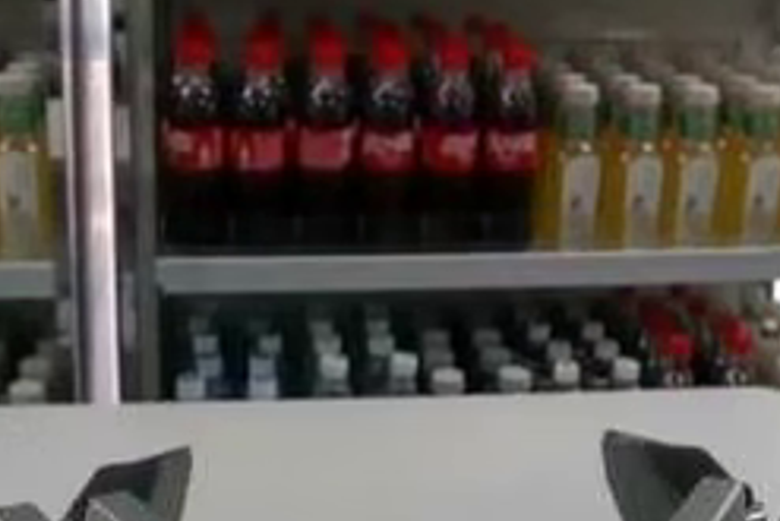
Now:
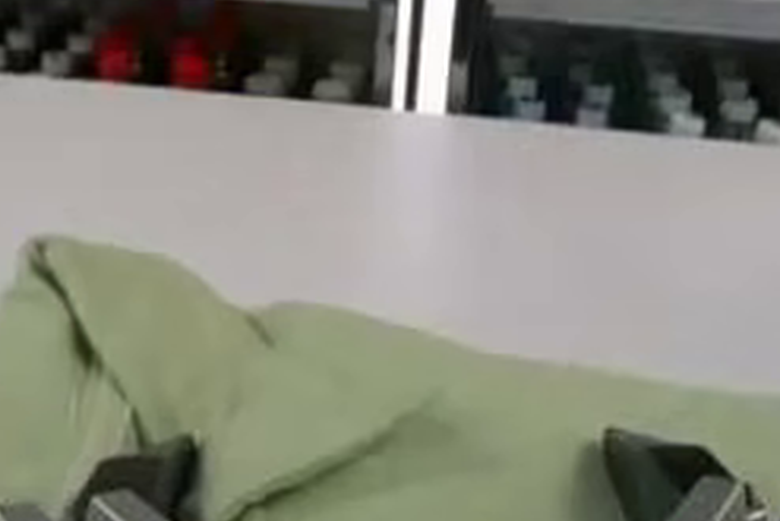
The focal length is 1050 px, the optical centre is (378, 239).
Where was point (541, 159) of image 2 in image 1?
[110, 430]
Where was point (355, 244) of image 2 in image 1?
out of view
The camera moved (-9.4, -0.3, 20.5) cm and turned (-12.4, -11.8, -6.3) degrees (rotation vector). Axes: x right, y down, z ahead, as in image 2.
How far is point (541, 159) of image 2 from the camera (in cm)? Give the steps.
Same point in image 1: (110, 430)
Lens distortion: small
Without the rotation = (110, 430) rotated by (12.4, 11.8, 6.3) degrees = (328, 181)
Parallax in x = 328 - 541 = -213 px
Pixels from centre = 328 - 378 = -50 px
Depth = (focal length * move right - pixels from centre * move ahead) / parallax = (1050 * (-9.4) - (-50) * 20.5) / (-213) = (-9870 - (-1025)) / (-213) = -8845 / (-213) = 41.5 cm
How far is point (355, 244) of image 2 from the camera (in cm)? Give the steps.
Same point in image 1: out of view, so can't triangulate
Depth by eye ≈ 34.6 cm
